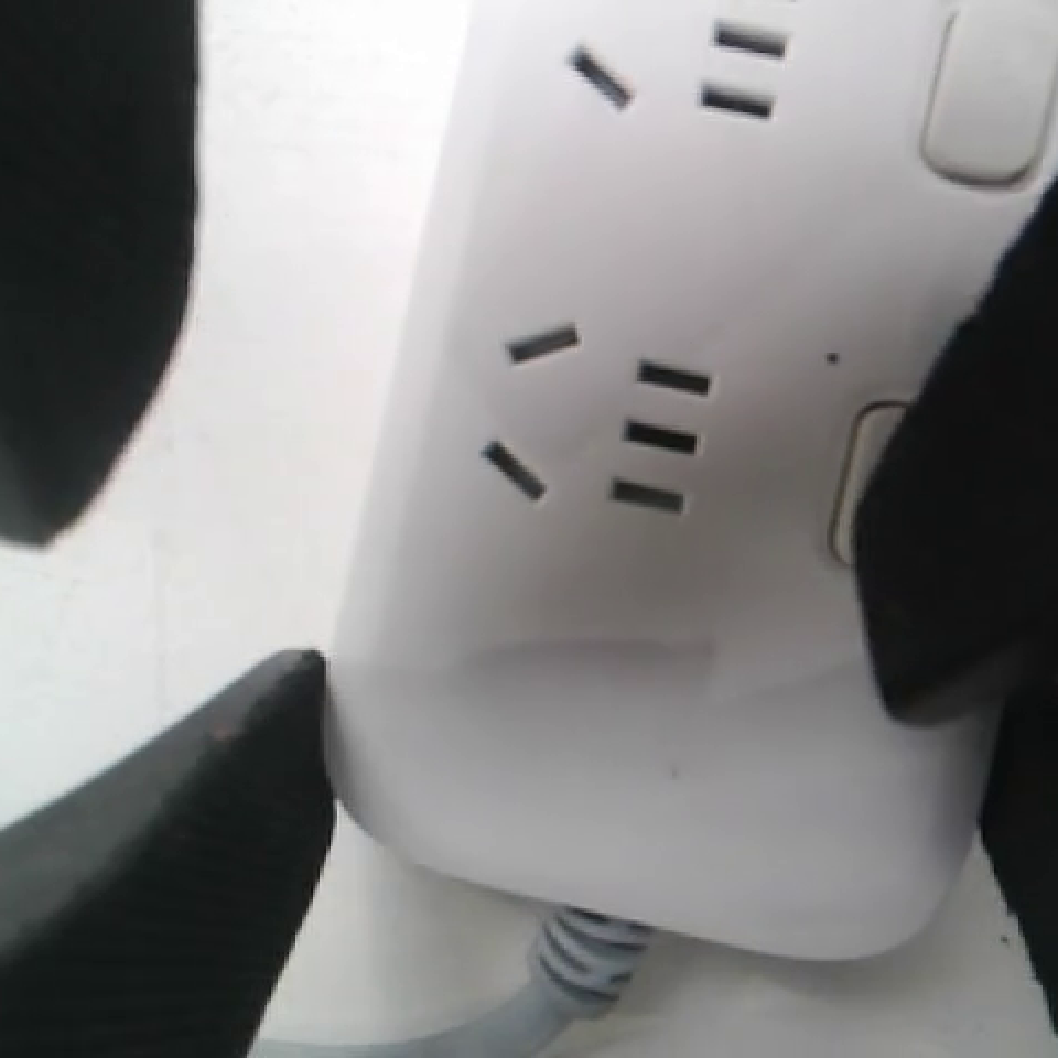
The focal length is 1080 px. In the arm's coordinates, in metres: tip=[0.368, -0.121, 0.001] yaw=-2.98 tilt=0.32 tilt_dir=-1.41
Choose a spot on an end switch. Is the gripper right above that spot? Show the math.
End switch: at (856, 474)
Where the gripper would land: (665, 769)
Offset right in the image ≈ 0.019 m
Offset up in the image ≈ 0.033 m
Image right, in the arm's axes = (cos(yaw), sin(yaw)) = (cos(-2.98), sin(-2.98)) = (-0.987, -0.161)
Image up, in the arm's axes = (-sin(yaw), cos(yaw)) = (0.161, -0.987)
Move = offset right × image right + offset up × image up = 0.019 × (-0.987, -0.161) + 0.033 × (0.161, -0.987) = (-0.013, -0.036) m
Goal = tip + move = (0.368, -0.121) + (-0.013, -0.036) = (0.355, -0.157) m
Length of the move = √((-0.013)² + (-0.036)²) = 0.038 m
Lined up (within 0.02 m)? 0.038 ≥ 0.02, so no
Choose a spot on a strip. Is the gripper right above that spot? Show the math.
Strip: at (611, 549)
Where the gripper would land: (665, 769)
Offset right in the image ≈ -0.006 m
Offset up in the image ≈ 0.025 m
Image right, in the arm's axes = (cos(yaw), sin(yaw)) = (cos(-2.98), sin(-2.98)) = (-0.987, -0.161)
Image up, in the arm's axes = (-sin(yaw), cos(yaw)) = (0.161, -0.987)
Move = offset right × image right + offset up × image up = -0.006 × (-0.987, -0.161) + 0.025 × (0.161, -0.987) = (0.010, -0.024) m
Goal = tip + move = (0.368, -0.121) + (0.010, -0.024) = (0.378, -0.145) m
Length of the move = √(0.010² + (-0.024)²) = 0.026 m
Lined up (within 0.02 m)? 0.026 ≥ 0.02, so no
